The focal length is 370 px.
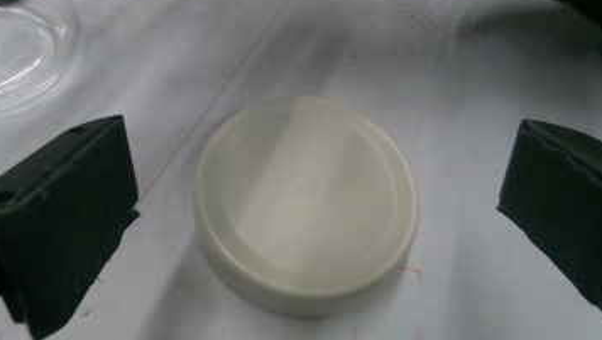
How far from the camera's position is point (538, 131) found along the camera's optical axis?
76 mm

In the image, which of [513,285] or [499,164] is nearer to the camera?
[513,285]

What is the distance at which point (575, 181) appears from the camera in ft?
0.220

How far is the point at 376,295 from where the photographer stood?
0.135 metres

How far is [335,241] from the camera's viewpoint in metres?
0.121

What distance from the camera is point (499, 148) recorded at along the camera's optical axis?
7.09 inches

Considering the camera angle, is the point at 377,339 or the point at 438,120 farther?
the point at 438,120

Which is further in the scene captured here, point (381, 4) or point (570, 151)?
point (381, 4)

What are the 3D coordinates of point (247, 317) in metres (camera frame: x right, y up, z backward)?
(-0.018, -0.050, -0.124)

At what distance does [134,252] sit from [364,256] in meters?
0.080

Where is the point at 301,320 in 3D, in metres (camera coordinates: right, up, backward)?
(0.000, -0.052, -0.126)

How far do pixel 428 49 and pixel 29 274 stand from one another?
0.211m

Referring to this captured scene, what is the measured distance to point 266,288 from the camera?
112 millimetres

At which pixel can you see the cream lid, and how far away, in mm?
[305, 203], 127 mm

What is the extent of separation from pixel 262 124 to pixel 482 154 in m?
0.108

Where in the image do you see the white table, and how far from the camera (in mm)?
(477,63), 210 mm

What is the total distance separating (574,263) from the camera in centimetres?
6.9

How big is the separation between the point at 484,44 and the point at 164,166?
196 mm

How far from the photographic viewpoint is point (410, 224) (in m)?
0.128
